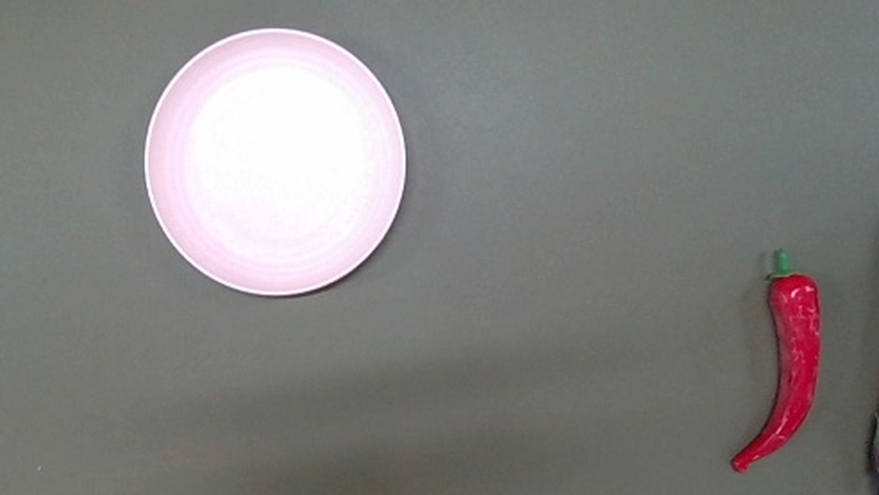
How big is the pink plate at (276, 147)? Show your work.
True size ≈ 19.9 cm
Edges: (275, 29), (275, 293)
Apparent size = 293 − 29 = 264 px
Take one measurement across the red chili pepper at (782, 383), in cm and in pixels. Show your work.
True size ≈ 14.1 cm
Edges: (768, 455), (804, 276)
Apparent size = √((804 − 768)² + (455 − 276)²) = 183 px
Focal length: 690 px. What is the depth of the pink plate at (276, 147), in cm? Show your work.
Distance = focal length × true size ÷ apparent size = 690 × 19.9 ÷ 264 = 52.0 cm
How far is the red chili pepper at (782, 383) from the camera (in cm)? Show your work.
Distance = focal length × true size ÷ apparent size = 690 × 14.1 ÷ 183 = 53.2 cm
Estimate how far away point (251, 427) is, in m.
0.57
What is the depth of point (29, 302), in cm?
56.4
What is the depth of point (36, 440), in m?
0.58
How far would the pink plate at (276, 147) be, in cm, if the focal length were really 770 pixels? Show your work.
Distance = focal length × true size ÷ apparent size = 770 × 19.9 ÷ 264 = 58.0 cm
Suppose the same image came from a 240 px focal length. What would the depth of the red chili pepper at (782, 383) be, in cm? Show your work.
Distance = focal length × true size ÷ apparent size = 240 × 14.1 ÷ 183 = 18.5 cm
